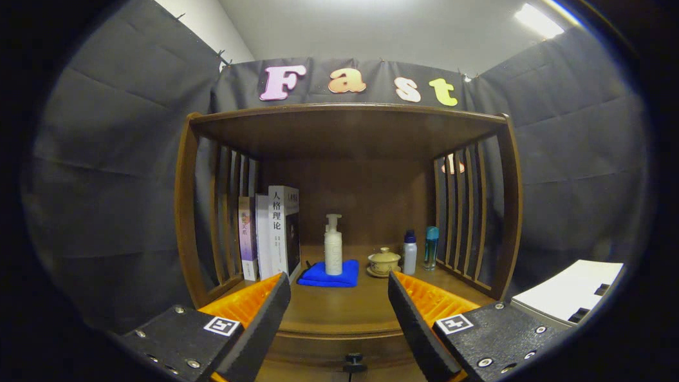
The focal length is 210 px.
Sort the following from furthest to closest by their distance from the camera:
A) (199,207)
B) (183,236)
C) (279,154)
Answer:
(199,207) > (279,154) > (183,236)

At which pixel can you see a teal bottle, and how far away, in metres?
[431, 247], 0.518 metres

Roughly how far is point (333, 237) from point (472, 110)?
50.51 inches

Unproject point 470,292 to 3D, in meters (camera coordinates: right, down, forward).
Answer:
(0.277, 0.248, 0.330)

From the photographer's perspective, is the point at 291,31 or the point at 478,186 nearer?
the point at 478,186

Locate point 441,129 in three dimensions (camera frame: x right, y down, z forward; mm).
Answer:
(181, -124, 329)

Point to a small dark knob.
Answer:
(354, 361)

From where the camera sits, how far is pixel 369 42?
157.7 centimetres

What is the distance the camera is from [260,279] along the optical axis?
0.436m

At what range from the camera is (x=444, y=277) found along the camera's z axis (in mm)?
444

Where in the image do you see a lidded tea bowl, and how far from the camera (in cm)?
(384, 261), 48.0 cm

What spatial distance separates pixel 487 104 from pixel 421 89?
1.625 feet

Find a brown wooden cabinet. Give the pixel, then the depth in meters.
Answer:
(347, 133), 0.368 meters

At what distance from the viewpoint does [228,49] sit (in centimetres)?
122.5

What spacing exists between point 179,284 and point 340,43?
2.519 metres

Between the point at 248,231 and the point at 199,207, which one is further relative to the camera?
the point at 199,207

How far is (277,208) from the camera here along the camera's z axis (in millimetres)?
434

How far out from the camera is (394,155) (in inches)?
21.98

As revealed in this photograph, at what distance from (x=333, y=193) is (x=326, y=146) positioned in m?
0.193

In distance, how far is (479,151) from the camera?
365 millimetres

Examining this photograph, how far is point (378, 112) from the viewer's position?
0.274 metres

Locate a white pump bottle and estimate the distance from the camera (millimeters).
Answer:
(333, 246), 500 millimeters

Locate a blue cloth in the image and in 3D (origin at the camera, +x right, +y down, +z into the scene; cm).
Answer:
[324, 279], at (-3.6, 24.0, 45.4)
